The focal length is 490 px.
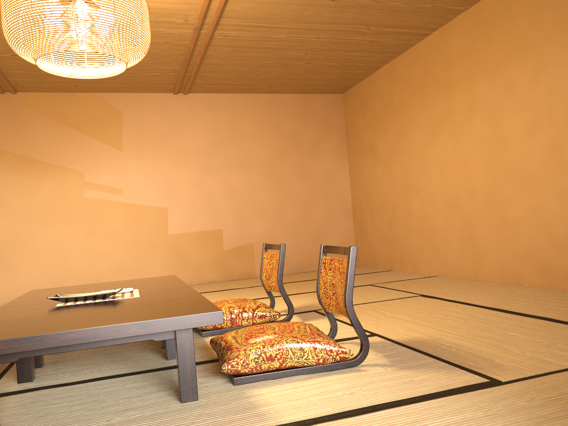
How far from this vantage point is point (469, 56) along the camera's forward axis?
4.52 metres

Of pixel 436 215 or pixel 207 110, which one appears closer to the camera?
pixel 436 215

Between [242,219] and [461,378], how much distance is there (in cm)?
486

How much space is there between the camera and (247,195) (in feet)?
21.8

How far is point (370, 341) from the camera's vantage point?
2657 mm

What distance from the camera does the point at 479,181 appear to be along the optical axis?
4513 mm

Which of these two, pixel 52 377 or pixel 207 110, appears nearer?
pixel 52 377

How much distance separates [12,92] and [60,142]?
29.7 inches

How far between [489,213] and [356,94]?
295 centimetres

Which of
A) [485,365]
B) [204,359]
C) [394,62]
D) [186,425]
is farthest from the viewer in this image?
[394,62]

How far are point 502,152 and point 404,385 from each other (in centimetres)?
295

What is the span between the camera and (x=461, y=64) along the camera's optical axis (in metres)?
4.63

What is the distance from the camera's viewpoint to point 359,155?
6761 mm

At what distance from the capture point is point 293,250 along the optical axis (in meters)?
6.81

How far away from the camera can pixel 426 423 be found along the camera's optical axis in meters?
1.56

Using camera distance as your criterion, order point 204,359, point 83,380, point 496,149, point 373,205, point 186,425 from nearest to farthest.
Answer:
point 186,425 → point 83,380 → point 204,359 → point 496,149 → point 373,205

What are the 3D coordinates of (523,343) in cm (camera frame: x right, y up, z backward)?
(117, -58, -239)

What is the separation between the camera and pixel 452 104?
15.7ft

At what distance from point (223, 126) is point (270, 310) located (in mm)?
3876

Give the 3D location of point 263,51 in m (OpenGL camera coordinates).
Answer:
(-0.22, 1.79, -5.15)

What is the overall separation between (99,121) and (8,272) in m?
2.08

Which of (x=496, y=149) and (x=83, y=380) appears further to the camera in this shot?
(x=496, y=149)

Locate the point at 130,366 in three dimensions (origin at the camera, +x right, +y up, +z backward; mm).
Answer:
(-798, -745, -2551)
